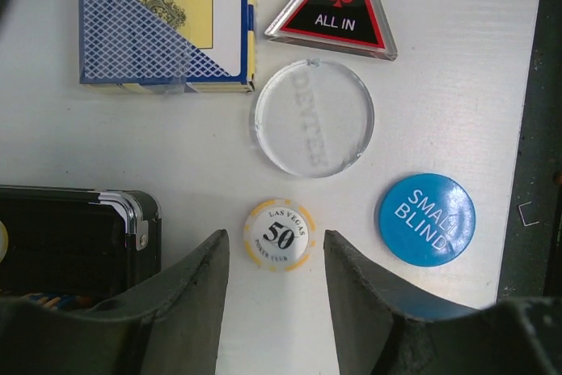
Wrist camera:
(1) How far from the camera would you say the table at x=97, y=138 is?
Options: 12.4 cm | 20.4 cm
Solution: 20.4 cm
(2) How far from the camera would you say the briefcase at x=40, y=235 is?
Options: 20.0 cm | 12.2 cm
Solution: 20.0 cm
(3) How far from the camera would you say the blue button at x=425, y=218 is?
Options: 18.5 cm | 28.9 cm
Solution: 18.5 cm
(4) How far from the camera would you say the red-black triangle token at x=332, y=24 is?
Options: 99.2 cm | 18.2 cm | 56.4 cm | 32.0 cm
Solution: 18.2 cm
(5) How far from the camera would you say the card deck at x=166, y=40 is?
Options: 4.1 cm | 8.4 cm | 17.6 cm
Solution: 17.6 cm
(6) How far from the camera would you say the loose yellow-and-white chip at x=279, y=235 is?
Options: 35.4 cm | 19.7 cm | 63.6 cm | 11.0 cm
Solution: 19.7 cm
